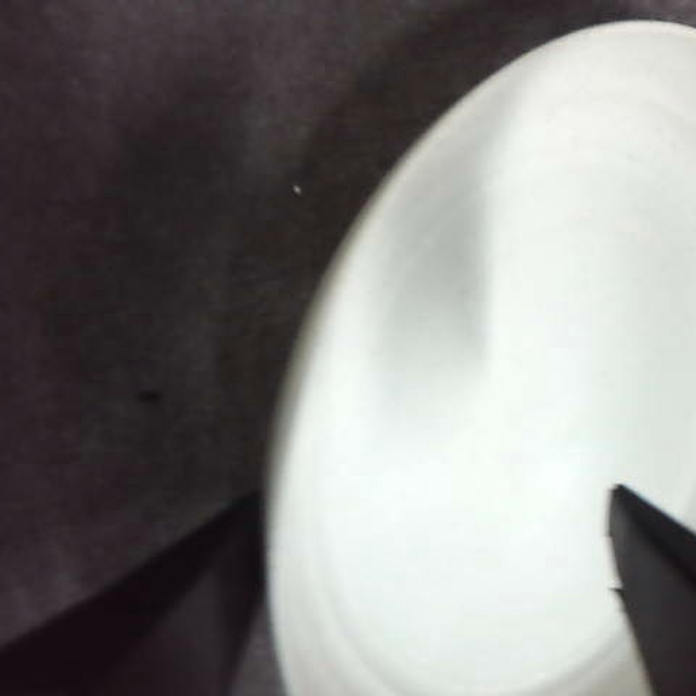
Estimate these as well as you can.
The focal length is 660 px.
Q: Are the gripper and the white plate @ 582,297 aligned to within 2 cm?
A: No.
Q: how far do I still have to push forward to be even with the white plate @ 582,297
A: ~64 mm.
